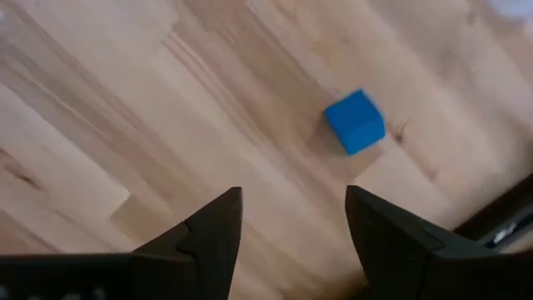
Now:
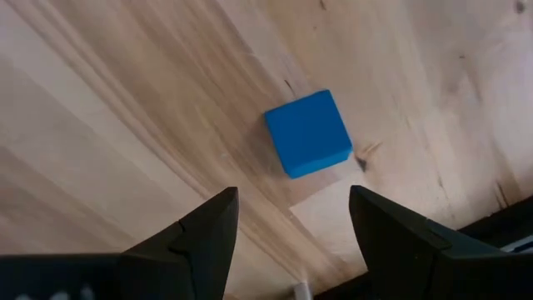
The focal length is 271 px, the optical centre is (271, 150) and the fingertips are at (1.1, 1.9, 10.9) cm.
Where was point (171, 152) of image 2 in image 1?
[266, 144]
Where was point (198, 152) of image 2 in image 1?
[284, 143]
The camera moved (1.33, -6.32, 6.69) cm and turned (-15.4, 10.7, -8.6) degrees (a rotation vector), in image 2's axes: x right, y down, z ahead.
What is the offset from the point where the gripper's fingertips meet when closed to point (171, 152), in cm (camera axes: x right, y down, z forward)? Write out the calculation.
In image 1: (266, 144)
Lens distortion: small
With the camera's turn undone = (266, 144) rotated by (15.4, -10.7, 8.6) degrees = (220, 63)
Shift in y = 63 - 152 = -89 px
Pixels from centre = 63 - 150 = -87 px
Depth = (focal length × move down - pixels from centre × move ahead) / shift = (271 × (-6.32) - (-87) × 6.69) / (-89) = (-1712.72 - (-582.03)) / (-89) = -1130.69 / (-89) = 12.7 cm
Right of the camera = (x - centre x) × depth / focal length = (171 - 271) × 12.7 / 271 = -4.7 cm
Down from the camera = (y - centre y) × depth / focal length = (152 - 150) × 12.7 / 271 = 0.1 cm
Offset = (right, down, depth) - fingertips = (-4.7, 0.1, 12.7) - (1.1, 1.9, 10.9) = (-5.8, -1.8, 1.8) cm
Between the fingers? no
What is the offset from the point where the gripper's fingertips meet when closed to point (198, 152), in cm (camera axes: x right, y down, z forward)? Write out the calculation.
In image 1: (284, 143)
Lens distortion: small
With the camera's turn undone = (284, 143) rotated by (15.4, -10.7, 8.6) degrees = (239, 66)
Shift in y = 66 - 152 = -86 px
Pixels from centre = 66 - 150 = -84 px
Depth = (focal length × move down - pixels from centre × move ahead) / shift = (271 × (-6.32) - (-84) × 6.69) / (-86) = (-1712.72 - (-561.96)) / (-86) = -1150.76 / (-86) = 13.4 cm
Right of the camera = (x - centre x) × depth / focal length = (198 - 271) × 13.4 / 271 = -3.6 cm
Down from the camera = (y - centre y) × depth / focal length = (152 - 150) × 13.4 / 271 = 0.1 cm
Offset = (right, down, depth) - fingertips = (-3.6, 0.1, 13.4) - (1.1, 1.9, 10.9) = (-4.7, -1.8, 2.5) cm
Between the fingers? no
